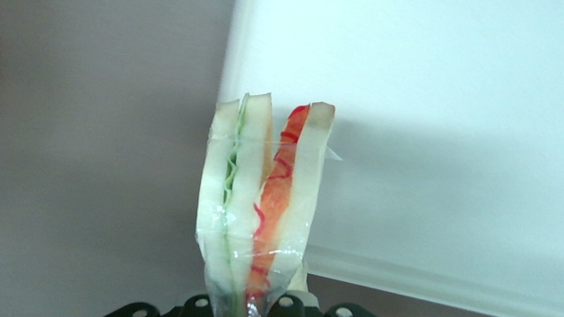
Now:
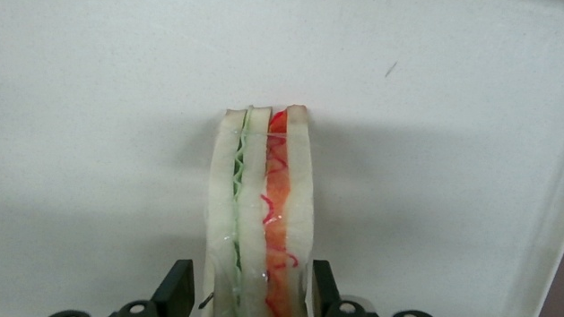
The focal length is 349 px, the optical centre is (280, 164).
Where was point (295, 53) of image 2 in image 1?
[538, 21]
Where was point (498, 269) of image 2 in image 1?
out of view
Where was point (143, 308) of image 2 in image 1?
on the gripper
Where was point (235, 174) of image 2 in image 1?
moved
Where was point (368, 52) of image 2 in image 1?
out of view
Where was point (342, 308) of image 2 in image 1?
on the gripper
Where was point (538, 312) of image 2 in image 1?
out of view
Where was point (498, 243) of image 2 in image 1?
out of view
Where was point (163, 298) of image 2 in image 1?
on the gripper
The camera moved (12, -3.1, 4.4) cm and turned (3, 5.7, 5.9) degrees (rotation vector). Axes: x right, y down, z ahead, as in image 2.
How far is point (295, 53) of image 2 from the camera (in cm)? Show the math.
In image 1: (538, 21)
Lens distortion: small
Without the rotation = (538, 21) rotated by (-3, -5.7, -5.9) degrees = (470, 28)
Parallax in x = 470 − 295 = 175 px
Pixels from centre = 470 − 280 = 190 px
Depth = (focal length × move right − pixels from centre × move ahead) ÷ parallax = (349 × 12 − 190 × 4.4) ÷ 175 = (4188 − 836) ÷ 175 = 3352 ÷ 175 = 19.2 cm
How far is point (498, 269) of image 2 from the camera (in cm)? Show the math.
In image 1: out of view, so can't triangulate
Depth by eye ≈ 23.3 cm
